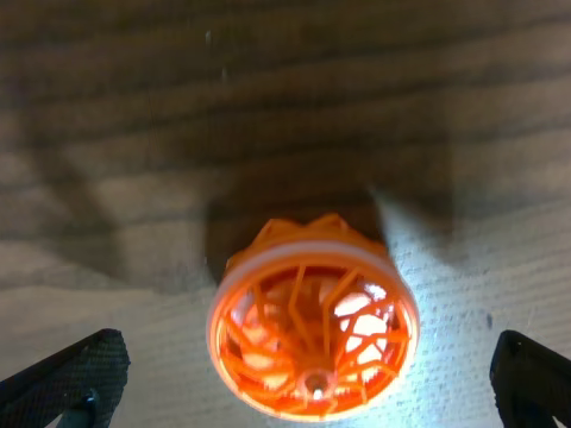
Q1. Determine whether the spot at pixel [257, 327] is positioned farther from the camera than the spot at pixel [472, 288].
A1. no

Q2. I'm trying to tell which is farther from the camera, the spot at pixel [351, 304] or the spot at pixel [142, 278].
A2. spot at pixel [142, 278]

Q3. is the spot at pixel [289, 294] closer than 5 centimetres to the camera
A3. no

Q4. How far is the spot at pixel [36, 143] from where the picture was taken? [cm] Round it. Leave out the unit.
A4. 10

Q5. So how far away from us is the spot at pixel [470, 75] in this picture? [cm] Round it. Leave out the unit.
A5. 9

